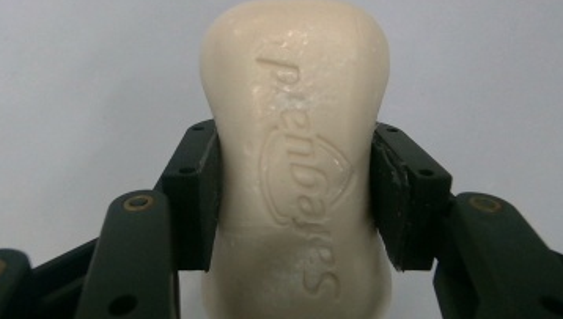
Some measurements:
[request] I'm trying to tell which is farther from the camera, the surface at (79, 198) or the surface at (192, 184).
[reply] surface at (79, 198)
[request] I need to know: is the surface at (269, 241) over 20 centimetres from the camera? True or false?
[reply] false
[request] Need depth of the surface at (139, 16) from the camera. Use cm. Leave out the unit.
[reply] 16.2
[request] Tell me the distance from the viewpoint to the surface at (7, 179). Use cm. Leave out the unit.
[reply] 15.1
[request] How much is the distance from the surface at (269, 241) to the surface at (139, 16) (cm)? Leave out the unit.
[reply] 13.8
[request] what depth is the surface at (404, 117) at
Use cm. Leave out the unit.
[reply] 16.6
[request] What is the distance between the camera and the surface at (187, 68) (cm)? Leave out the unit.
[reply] 16.1
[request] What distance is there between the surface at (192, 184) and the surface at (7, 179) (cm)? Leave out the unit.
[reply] 13.0
